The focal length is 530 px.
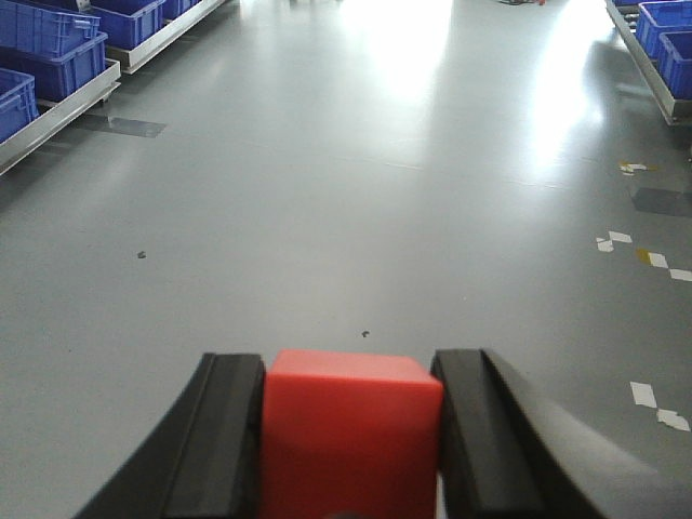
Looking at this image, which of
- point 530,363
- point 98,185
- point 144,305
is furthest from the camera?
point 98,185

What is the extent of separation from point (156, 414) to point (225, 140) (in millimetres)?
1339

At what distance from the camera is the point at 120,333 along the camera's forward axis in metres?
1.447

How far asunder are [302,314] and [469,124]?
139.4 cm

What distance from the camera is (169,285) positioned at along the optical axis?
62.74 inches

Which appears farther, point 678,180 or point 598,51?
point 598,51

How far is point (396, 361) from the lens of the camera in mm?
116

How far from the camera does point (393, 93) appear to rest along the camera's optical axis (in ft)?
8.934

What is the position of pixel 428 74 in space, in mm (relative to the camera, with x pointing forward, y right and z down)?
(2942, 462, -919)

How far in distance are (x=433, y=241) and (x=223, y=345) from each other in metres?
0.770

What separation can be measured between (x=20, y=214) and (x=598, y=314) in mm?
1895

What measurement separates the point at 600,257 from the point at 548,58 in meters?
1.854

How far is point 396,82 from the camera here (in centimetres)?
283.6

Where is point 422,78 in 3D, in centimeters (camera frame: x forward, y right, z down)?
(288.5, 41.8, -87.8)

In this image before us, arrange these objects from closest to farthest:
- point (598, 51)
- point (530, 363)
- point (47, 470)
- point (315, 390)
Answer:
point (315, 390), point (47, 470), point (530, 363), point (598, 51)

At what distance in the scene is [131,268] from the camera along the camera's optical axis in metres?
1.648

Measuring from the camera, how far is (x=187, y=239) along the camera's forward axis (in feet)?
5.793

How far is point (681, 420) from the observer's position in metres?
1.280

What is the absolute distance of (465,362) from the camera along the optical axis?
0.111m

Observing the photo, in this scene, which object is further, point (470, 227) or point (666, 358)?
point (470, 227)

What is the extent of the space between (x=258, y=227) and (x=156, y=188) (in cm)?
46.6

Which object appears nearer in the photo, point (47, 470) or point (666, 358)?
point (47, 470)

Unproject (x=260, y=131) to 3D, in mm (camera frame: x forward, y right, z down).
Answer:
(2366, -375, -486)
